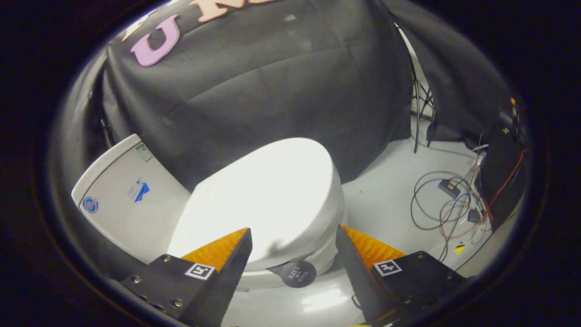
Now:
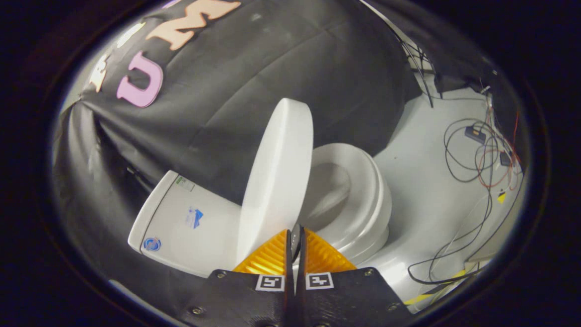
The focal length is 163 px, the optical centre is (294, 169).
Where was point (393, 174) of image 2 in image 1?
[353, 206]
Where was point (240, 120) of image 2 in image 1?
[222, 108]
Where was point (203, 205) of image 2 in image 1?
[153, 181]
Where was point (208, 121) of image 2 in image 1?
[192, 98]
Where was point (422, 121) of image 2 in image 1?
[399, 163]
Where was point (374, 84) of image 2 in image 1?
[367, 114]
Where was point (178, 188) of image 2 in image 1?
[135, 154]
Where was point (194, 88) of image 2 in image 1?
[197, 62]
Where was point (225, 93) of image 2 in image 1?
[221, 77]
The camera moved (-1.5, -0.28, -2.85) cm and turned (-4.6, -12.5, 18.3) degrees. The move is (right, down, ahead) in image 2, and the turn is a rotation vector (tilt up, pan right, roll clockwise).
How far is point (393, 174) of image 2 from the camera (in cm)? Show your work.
Same point in image 1: (353, 206)
Lens distortion: too large to triangulate
Depth ≈ 58.5 cm
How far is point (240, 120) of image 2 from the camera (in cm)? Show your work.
Same point in image 1: (222, 108)
Lens distortion: too large to triangulate
Depth ≈ 59.6 cm
